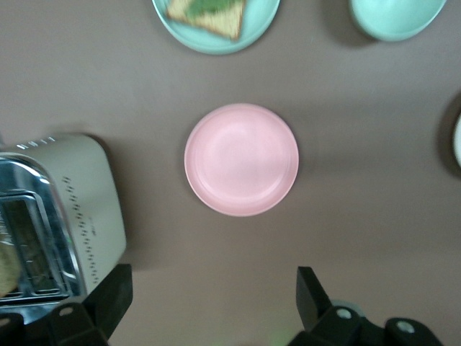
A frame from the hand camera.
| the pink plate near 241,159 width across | 20.2 cm |
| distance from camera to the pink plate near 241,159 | 50.4 cm |
